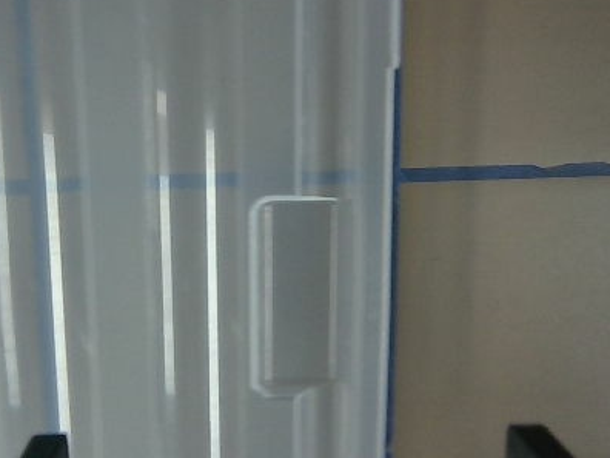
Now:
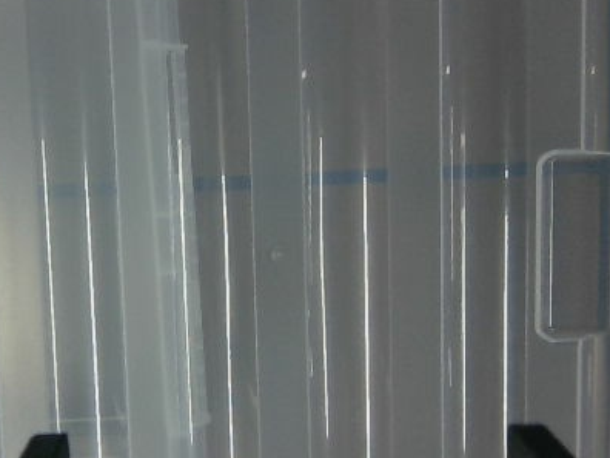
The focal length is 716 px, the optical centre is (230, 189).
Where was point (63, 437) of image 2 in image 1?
on the gripper
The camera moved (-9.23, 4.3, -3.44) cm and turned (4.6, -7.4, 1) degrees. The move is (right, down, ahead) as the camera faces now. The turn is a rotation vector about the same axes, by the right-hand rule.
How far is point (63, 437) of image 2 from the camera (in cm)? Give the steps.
Same point in image 1: it moves with the camera, so can't triangulate
Depth ≈ 15.3 cm
